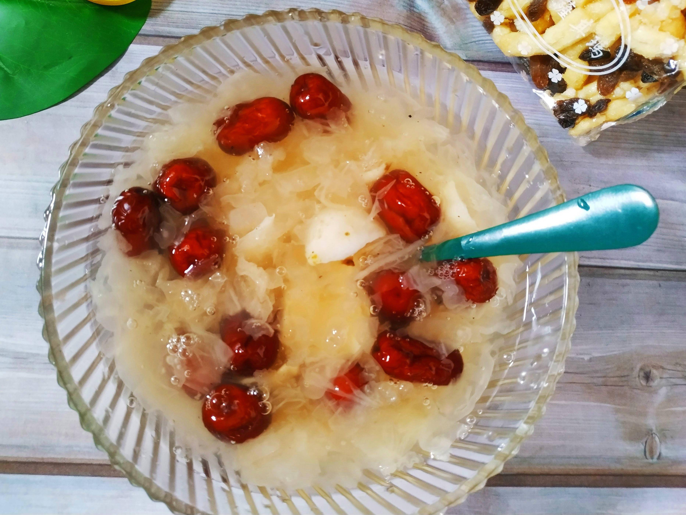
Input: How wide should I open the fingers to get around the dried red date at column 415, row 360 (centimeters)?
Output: 1.6
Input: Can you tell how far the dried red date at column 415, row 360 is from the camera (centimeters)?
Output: 28.2
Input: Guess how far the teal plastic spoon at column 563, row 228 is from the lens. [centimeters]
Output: 22.2
